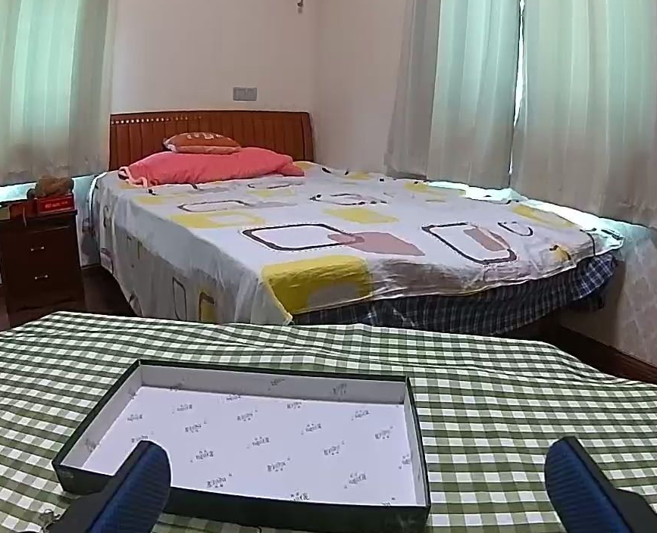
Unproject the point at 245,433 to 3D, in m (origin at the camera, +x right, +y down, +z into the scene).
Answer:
(-0.088, 0.170, 0.453)

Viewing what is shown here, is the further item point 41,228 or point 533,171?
point 41,228

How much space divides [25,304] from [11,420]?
195.5 centimetres

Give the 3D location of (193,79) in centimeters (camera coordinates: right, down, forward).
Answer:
(-84.0, -117.8, 265.0)

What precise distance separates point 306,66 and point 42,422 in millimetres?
3051

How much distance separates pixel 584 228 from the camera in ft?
5.232

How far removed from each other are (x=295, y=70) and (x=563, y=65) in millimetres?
1928

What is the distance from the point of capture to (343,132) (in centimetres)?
289.0

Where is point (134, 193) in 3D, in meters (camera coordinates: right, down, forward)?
(-0.820, -0.323, 1.841)

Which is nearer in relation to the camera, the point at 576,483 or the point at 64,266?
the point at 576,483

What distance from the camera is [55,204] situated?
202.8cm

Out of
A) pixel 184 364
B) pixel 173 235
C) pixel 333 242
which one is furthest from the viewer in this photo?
pixel 173 235

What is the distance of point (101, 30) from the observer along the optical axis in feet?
6.843

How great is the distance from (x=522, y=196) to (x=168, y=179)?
64.42 inches

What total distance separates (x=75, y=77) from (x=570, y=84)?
2401mm

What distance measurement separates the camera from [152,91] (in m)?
2.520

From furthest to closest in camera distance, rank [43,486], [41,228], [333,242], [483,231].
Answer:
[41,228], [483,231], [333,242], [43,486]

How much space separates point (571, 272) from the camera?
136.0 cm

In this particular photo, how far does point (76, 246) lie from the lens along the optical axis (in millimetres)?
2114

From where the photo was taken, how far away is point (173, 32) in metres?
2.482

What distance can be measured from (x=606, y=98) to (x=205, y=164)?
186.0cm

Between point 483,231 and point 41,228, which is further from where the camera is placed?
point 41,228

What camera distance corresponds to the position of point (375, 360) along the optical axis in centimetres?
61.1
